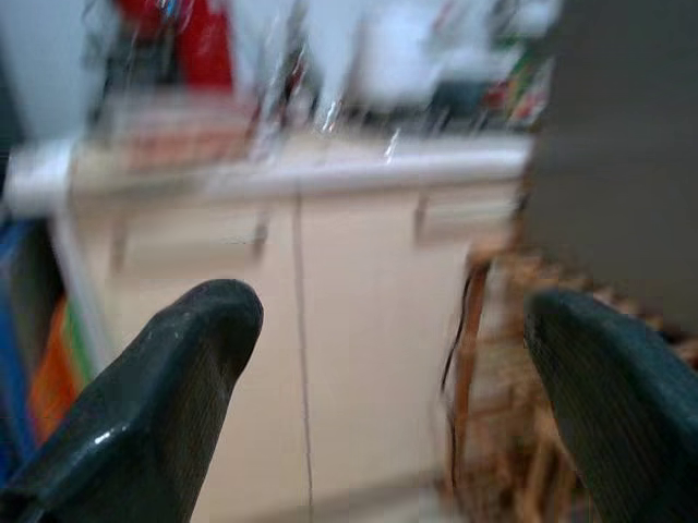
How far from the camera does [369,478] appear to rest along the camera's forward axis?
2.820ft

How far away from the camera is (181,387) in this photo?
0.066 meters

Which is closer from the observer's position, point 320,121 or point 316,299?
point 316,299

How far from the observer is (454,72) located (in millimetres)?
941

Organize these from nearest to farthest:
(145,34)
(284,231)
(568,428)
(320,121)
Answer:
1. (568,428)
2. (284,231)
3. (145,34)
4. (320,121)

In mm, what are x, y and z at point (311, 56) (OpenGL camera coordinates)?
(-90, 445, -965)

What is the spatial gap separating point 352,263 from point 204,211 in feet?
0.754

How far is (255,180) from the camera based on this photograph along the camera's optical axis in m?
0.624

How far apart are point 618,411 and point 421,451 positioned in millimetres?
880

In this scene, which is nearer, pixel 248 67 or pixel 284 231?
pixel 284 231

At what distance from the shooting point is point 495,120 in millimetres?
946

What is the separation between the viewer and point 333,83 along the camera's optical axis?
0.995 meters

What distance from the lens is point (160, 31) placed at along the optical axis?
0.854m

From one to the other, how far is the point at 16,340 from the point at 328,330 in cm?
40.6

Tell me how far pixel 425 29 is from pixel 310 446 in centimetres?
84.4

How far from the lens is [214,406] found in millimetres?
81

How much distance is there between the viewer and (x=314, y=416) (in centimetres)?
77.4

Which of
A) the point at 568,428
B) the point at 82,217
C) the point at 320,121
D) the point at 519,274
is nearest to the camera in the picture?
the point at 568,428

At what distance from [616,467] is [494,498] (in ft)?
3.065

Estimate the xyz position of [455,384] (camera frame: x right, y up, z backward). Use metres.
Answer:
(0.192, -0.231, -0.830)

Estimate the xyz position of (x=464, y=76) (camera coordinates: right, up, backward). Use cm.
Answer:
(23.8, 39.3, -94.8)

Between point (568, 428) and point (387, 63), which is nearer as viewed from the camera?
point (568, 428)

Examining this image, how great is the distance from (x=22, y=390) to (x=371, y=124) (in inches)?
28.66
